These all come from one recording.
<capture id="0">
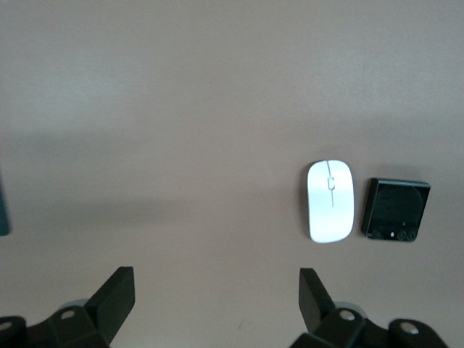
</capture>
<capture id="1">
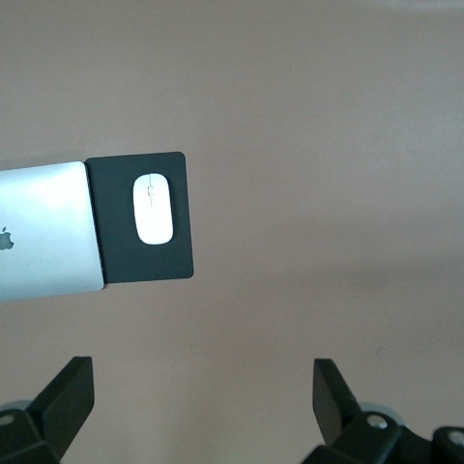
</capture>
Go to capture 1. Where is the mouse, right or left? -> Left
